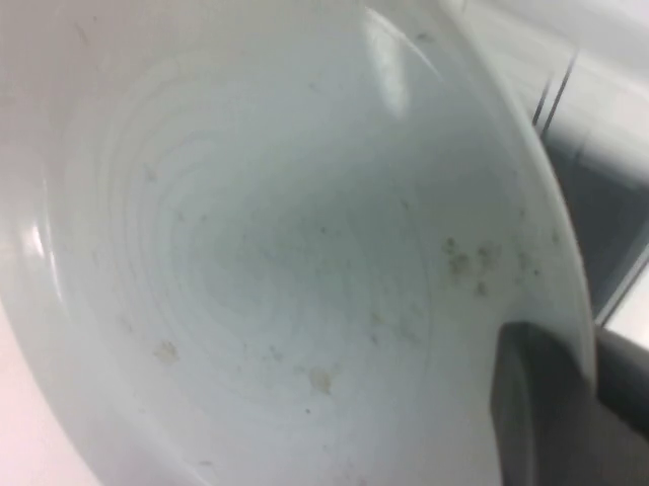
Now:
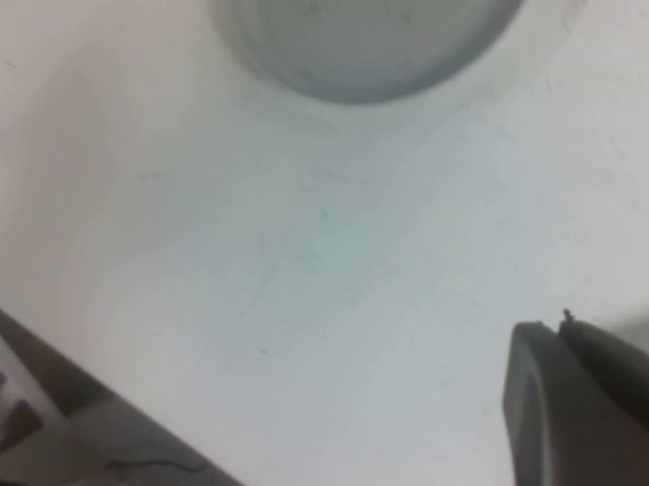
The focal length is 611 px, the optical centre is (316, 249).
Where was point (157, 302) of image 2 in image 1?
out of view
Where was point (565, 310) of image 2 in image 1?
out of view
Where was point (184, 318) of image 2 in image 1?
out of view
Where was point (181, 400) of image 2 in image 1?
out of view
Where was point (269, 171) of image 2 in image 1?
out of view
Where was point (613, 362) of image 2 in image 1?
on the gripper
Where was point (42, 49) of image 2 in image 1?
out of view
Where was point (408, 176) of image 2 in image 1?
out of view
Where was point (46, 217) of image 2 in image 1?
out of view
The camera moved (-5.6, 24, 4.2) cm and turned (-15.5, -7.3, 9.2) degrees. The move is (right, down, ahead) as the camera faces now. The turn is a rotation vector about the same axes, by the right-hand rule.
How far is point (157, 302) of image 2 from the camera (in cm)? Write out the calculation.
Match in image 1: out of view, so can't triangulate
Depth by eye: about 39.0 cm
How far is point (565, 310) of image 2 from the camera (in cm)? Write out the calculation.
Match in image 1: out of view, so can't triangulate
Depth by eye: about 33.3 cm
